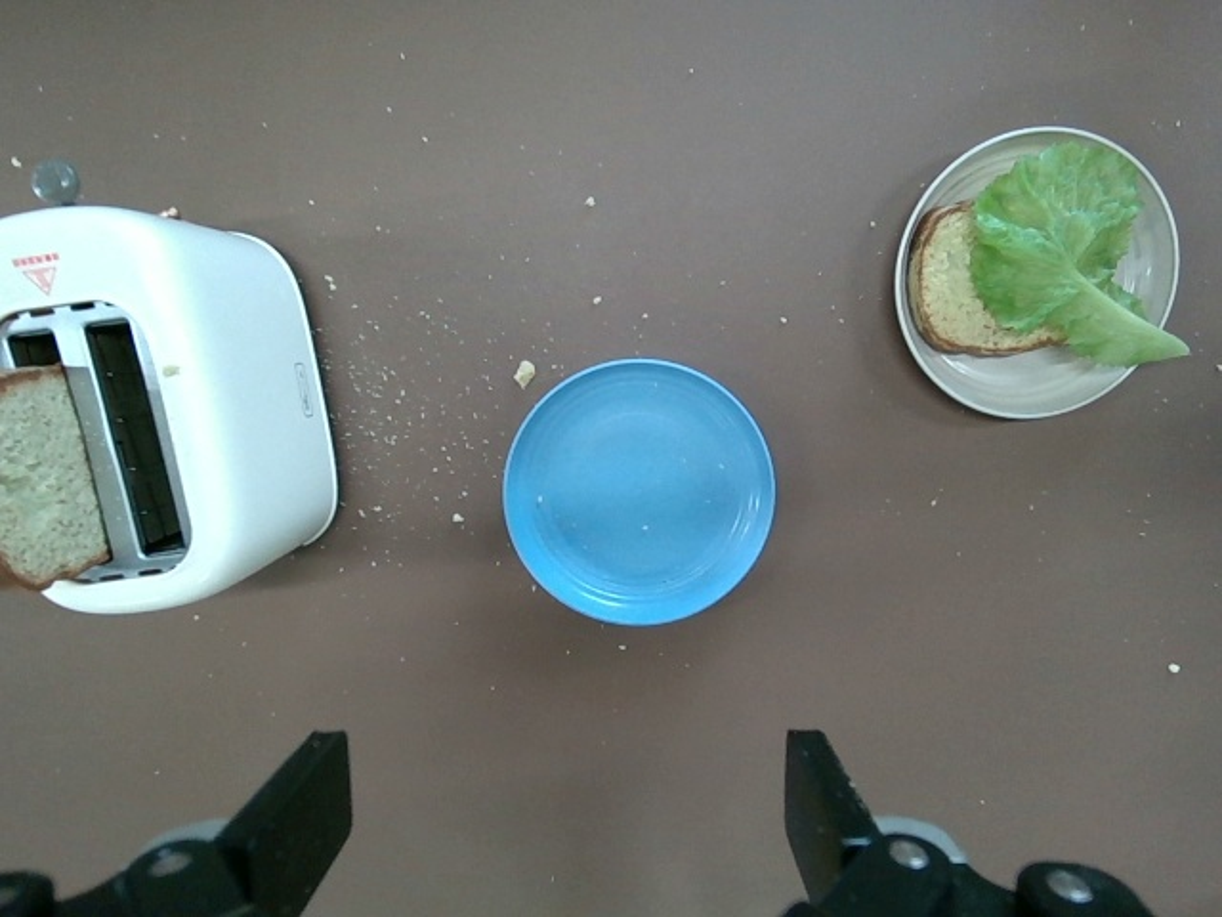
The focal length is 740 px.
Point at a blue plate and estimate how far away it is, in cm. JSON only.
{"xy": [638, 472], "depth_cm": 55.5}
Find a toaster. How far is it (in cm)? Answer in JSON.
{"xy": [172, 319], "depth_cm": 38.5}
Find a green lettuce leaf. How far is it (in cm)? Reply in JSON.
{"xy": [1054, 220], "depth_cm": 48.1}
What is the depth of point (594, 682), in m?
0.59
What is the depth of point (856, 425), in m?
0.55
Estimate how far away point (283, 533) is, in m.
0.47
